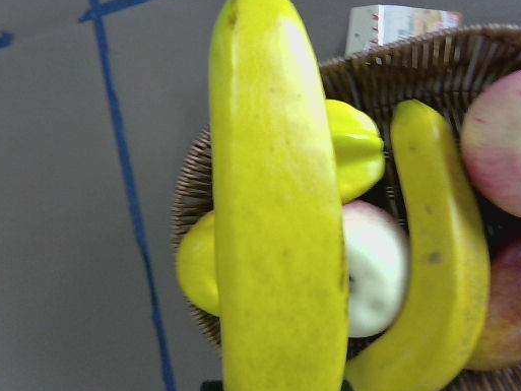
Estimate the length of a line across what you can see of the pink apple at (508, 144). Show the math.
Physical size ≈ 7.3 cm
Opposite edges: (508, 75), (508, 211)
Size in the image = 211 − 75 = 136 px
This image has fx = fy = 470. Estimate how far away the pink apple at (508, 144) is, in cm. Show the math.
Depth = focal length × physical size ÷ size in the image = 470 × 7.3 ÷ 136 = 25.2 cm
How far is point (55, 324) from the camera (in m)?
0.414
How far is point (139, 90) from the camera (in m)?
0.384
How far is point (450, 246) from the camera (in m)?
0.249
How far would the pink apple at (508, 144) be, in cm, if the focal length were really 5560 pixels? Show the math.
Depth = focal length × physical size ÷ size in the image = 5560 × 7.3 ÷ 136 = 298.4 cm
